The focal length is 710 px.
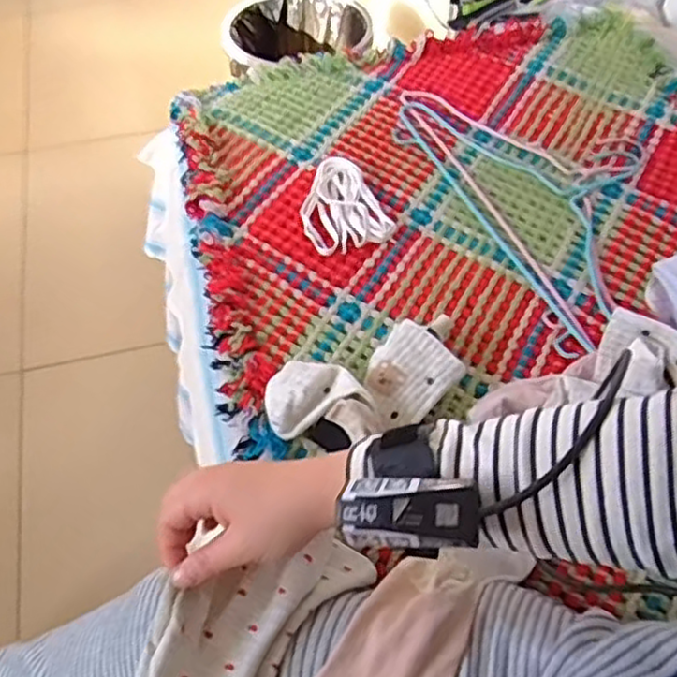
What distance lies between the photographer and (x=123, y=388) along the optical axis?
1.09 meters

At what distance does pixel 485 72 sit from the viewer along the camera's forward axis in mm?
932

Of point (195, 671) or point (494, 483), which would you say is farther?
point (195, 671)

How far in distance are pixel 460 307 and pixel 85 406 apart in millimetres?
653

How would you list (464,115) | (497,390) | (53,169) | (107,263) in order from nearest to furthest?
(497,390), (464,115), (107,263), (53,169)

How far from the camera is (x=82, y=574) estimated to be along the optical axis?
944 mm

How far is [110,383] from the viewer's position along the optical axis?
1103 millimetres

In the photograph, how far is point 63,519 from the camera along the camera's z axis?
39.12 inches

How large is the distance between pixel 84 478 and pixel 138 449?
0.09m

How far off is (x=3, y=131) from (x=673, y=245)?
54.01 inches

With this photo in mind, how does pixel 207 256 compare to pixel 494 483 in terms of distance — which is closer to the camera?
pixel 494 483

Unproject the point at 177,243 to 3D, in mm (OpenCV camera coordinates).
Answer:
(-181, -106, 799)

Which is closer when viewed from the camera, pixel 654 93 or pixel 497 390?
pixel 497 390

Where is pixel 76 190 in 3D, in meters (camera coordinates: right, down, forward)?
(-0.504, -0.284, 1.367)

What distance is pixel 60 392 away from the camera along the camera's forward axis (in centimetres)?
111.1

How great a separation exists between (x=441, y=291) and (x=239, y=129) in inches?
12.94

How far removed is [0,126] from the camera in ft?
5.07

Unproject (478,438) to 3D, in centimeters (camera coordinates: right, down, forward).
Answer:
(7.7, 5.5, 39.3)

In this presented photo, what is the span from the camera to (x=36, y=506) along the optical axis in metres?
1.00

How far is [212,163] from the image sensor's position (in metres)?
0.81

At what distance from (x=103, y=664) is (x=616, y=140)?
2.496ft

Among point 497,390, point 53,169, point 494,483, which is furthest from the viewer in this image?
point 53,169

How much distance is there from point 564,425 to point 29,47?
1.74m
